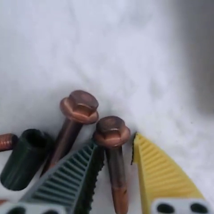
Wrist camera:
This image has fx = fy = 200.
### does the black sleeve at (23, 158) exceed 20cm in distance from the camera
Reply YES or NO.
NO

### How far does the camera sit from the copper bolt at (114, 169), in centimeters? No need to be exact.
11cm

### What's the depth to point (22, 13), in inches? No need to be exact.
4in

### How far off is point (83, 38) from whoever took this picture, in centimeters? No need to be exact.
10cm

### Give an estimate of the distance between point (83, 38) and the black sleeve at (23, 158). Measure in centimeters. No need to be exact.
7cm

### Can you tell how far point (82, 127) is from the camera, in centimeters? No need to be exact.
12cm

